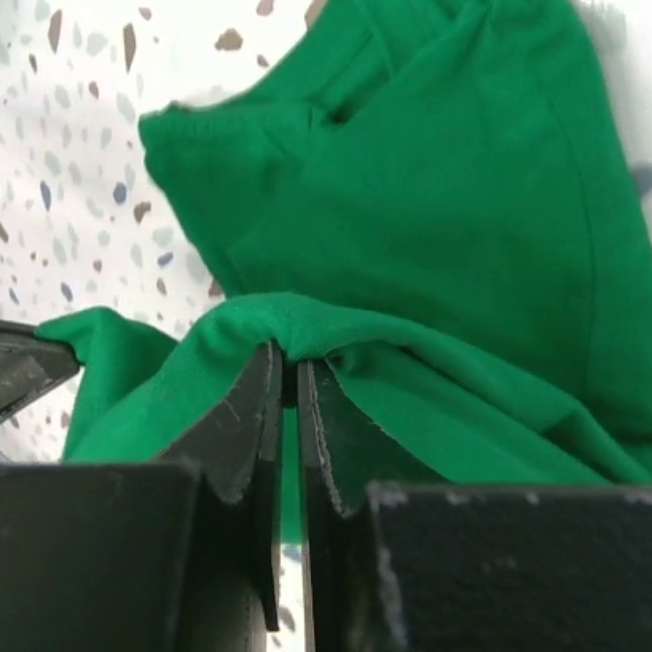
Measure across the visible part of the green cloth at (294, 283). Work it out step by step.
Physical span ≈ 21.0 cm
Opposite edges: (70, 343), (635, 194)
Span in pixels = √((635 − 70)² + (343 − 194)²) = 584 px
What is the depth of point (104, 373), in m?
0.220
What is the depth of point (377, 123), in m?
0.256
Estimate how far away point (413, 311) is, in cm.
26.8
